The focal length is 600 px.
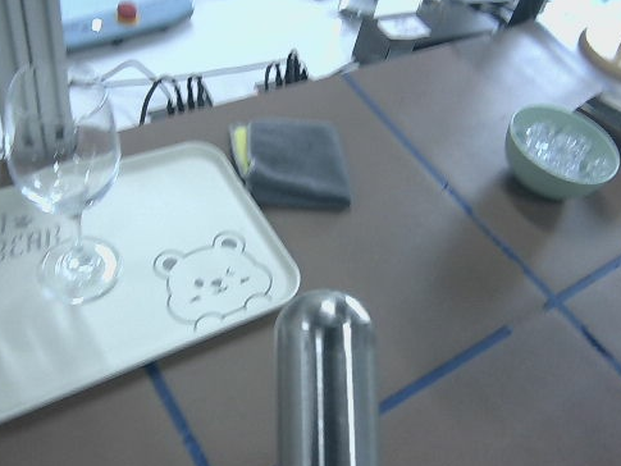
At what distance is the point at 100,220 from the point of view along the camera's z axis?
63.1cm

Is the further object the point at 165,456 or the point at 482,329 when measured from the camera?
the point at 482,329

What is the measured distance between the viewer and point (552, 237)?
0.769 meters

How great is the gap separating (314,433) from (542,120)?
77.5 cm

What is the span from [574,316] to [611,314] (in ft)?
0.174

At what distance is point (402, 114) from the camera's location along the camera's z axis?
88.2cm

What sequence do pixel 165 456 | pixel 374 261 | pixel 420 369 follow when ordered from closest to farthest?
pixel 165 456 → pixel 420 369 → pixel 374 261

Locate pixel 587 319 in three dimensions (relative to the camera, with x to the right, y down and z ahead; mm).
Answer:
(318, 100, 696)

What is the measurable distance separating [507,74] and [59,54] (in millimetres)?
793

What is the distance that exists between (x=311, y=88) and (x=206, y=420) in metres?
0.548

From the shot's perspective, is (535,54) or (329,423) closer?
(329,423)

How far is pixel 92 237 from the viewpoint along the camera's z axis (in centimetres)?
61.9

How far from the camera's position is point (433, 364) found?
0.604m

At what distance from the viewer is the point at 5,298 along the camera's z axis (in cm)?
55.2

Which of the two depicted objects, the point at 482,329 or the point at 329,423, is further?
the point at 482,329

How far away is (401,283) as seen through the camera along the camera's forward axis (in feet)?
2.221

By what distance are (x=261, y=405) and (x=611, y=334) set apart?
415 mm

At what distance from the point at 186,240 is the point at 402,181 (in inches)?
12.19

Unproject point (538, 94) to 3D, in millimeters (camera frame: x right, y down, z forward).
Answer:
(384, -235, 1023)

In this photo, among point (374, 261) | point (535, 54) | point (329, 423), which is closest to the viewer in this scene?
point (329, 423)

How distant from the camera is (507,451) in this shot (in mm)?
547

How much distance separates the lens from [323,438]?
119mm

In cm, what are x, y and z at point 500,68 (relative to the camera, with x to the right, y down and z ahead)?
(33.5, -29.1, 106.9)
